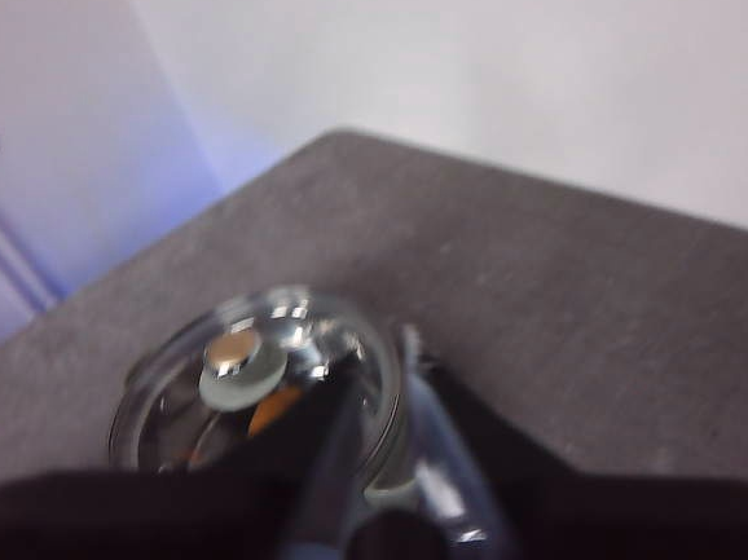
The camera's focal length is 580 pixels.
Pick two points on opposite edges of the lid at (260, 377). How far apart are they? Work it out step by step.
Physical size ≈ 23.3 cm
Edges: (125, 381), (398, 374)
Size in the image = √((398 − 125)² + (381 − 374)²) = 273 px
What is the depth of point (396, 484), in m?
0.430
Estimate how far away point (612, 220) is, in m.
0.750
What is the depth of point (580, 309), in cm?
64.6
